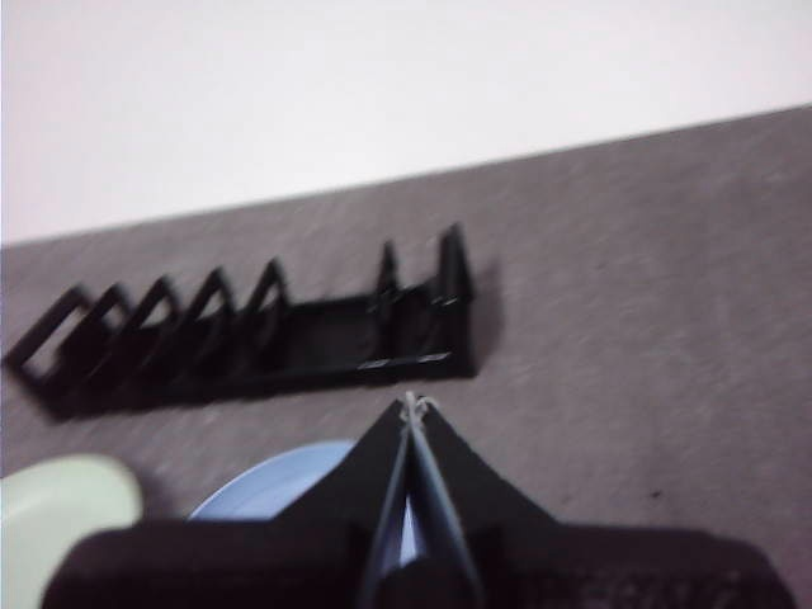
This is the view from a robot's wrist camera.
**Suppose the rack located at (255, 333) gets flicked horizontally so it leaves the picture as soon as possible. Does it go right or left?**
Left.

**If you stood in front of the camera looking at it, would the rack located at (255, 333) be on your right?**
Yes.

